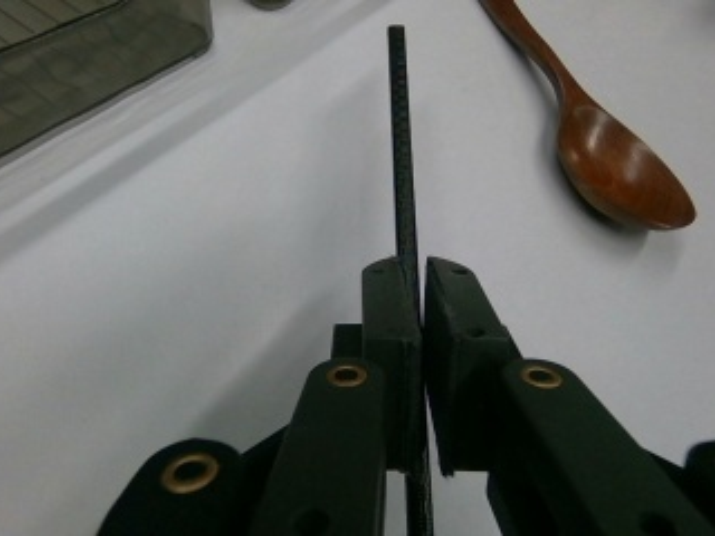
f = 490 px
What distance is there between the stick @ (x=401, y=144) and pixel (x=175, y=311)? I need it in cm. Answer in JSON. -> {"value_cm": 8.0}
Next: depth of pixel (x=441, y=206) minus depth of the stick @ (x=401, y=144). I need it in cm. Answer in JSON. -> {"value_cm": 4.6}
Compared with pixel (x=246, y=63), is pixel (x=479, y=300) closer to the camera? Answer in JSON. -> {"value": true}
